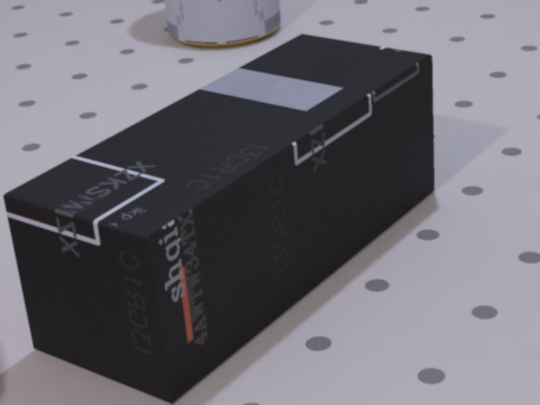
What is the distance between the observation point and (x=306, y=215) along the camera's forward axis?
0.464m

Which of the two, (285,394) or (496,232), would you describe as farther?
(496,232)

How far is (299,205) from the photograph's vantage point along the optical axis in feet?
1.503

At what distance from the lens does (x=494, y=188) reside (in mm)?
548

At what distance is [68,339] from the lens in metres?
0.439

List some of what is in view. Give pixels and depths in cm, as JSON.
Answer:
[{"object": "box", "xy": [221, 209], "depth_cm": 41.7}]

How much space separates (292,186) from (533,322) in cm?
10.4

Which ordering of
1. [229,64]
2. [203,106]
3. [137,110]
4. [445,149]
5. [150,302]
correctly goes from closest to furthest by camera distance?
1. [150,302]
2. [203,106]
3. [445,149]
4. [137,110]
5. [229,64]

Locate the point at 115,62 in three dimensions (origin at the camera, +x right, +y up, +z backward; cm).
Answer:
(-9.7, 8.7, -74.2)

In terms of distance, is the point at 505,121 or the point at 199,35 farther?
the point at 199,35

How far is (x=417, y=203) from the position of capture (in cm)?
53.8

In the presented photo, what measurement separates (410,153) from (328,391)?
142 millimetres

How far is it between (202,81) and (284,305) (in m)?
0.266

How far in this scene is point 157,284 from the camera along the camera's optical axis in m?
0.397

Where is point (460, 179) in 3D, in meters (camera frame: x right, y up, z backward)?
(0.090, 0.011, -0.560)

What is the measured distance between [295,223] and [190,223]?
0.216 feet

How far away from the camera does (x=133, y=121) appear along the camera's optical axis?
0.655m

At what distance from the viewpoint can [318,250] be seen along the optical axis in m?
0.476
